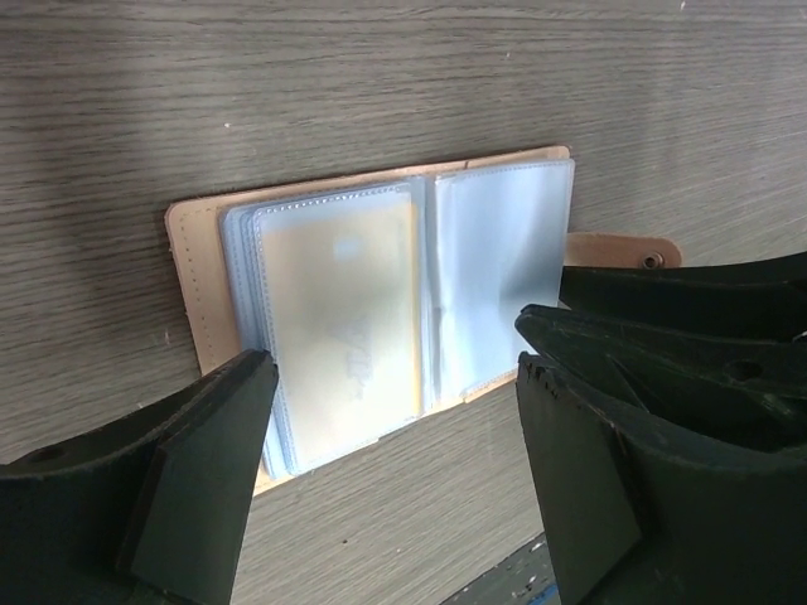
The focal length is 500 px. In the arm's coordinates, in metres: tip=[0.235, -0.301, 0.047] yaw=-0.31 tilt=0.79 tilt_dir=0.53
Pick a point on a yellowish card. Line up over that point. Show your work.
Yellowish card: at (342, 316)
Going straight down, the gripper lands at: (348, 336)
Error right in the image: about -0.003 m
Error up in the image: about 0.009 m
Image right, in the arm's axes = (cos(yaw), sin(yaw)) = (cos(-0.31), sin(-0.31)) = (0.952, -0.305)
Image up, in the arm's axes = (-sin(yaw), cos(yaw)) = (0.305, 0.952)
Move = error right * image right + error up * image up = -0.003 * (0.952, -0.305) + 0.009 * (0.305, 0.952) = (0.000, 0.009) m
Target = tip + move = (0.235, -0.301) + (0.000, 0.009) = (0.235, -0.292) m
Length of the move = sqrt(0.000^2 + 0.009^2) = 0.009 m
Already lined up (within 0.02 m)? 0.009 < 0.02, so yes
